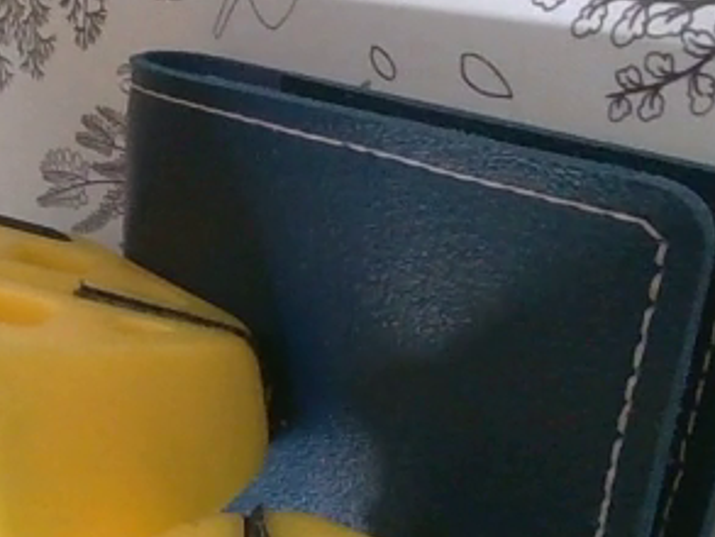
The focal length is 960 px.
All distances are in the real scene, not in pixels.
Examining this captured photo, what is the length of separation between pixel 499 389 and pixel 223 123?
0.142 ft

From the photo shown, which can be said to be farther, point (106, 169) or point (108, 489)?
point (106, 169)

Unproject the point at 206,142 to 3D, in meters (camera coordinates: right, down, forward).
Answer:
(-0.018, -0.015, 0.111)

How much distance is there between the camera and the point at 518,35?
9.9 centimetres

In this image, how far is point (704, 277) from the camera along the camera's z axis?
0.268ft

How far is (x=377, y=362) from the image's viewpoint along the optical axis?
101 millimetres

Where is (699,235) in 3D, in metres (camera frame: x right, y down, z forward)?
(0.028, -0.003, 0.081)

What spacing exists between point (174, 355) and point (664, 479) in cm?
4.7

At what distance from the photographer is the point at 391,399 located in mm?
100

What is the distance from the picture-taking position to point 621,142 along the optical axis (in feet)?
0.312

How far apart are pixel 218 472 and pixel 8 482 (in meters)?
0.025

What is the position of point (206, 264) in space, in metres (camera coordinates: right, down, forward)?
(-0.018, -0.001, 0.115)

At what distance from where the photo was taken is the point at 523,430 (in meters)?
0.092

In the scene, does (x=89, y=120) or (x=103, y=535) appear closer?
(x=103, y=535)

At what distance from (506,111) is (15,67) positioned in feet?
0.301

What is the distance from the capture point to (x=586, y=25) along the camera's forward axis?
0.310 ft

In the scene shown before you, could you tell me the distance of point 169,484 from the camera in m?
0.094

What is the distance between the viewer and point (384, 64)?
0.109 metres

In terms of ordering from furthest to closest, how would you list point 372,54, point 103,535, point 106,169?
point 106,169
point 372,54
point 103,535

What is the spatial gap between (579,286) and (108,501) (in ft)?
0.155

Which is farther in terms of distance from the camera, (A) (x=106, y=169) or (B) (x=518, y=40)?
(A) (x=106, y=169)

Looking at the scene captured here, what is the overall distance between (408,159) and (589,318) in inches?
0.89

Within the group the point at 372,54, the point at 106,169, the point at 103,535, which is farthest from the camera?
the point at 106,169
